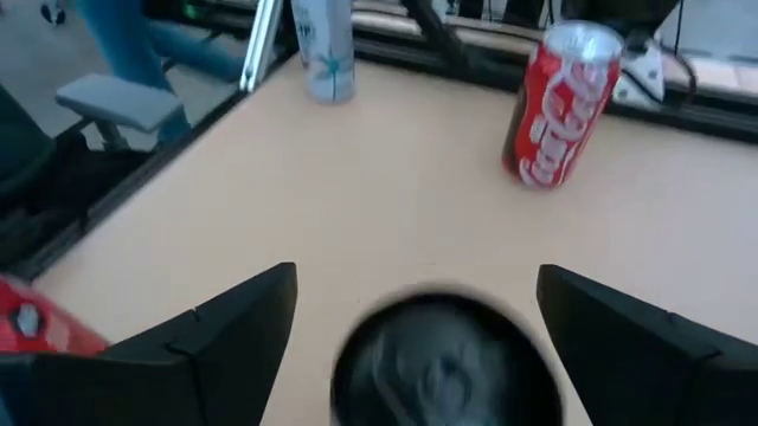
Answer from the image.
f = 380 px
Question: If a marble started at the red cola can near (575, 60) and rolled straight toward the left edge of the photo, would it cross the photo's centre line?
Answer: Yes

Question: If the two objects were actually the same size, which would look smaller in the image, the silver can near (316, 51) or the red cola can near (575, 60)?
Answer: The silver can

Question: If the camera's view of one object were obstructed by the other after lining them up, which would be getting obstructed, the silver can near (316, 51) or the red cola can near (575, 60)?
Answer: The silver can

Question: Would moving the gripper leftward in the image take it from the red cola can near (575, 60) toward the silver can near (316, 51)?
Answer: Yes

